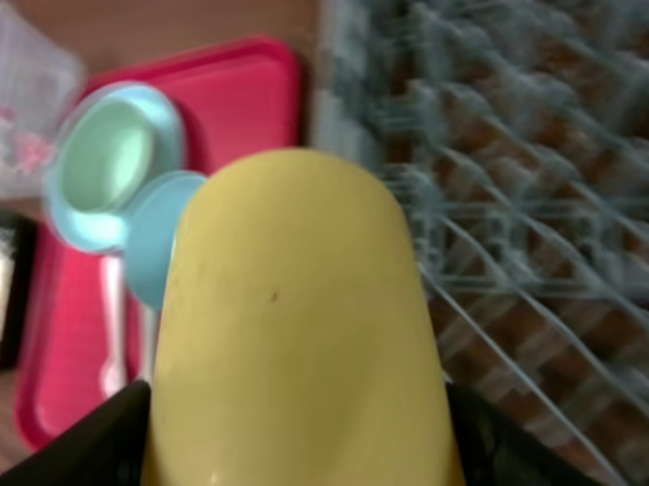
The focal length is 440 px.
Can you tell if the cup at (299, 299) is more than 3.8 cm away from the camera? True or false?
True
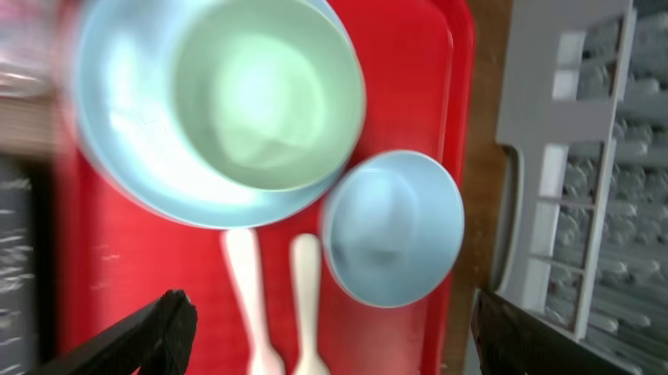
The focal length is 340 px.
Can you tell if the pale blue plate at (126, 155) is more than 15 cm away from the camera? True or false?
True
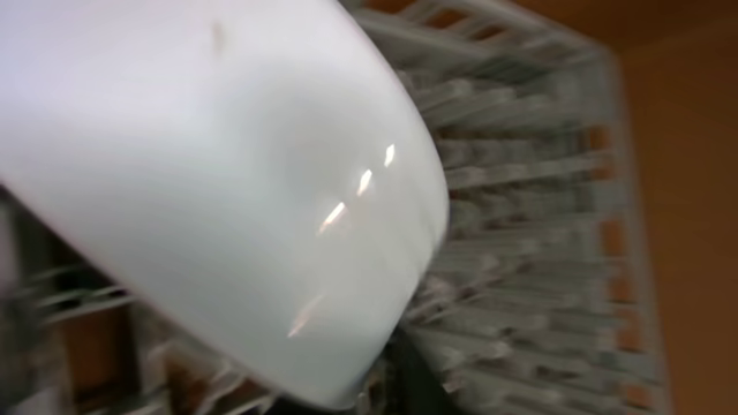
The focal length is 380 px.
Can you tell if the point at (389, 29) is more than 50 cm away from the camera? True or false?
False
